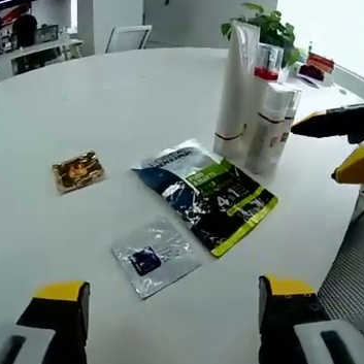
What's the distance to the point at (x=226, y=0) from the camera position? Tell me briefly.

The distance between the lens and the point at (x=226, y=0) is 2012 mm.

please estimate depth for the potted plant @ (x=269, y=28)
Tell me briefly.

The potted plant @ (x=269, y=28) is at a depth of 731 mm.

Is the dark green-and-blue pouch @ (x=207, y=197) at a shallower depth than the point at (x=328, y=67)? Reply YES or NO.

YES

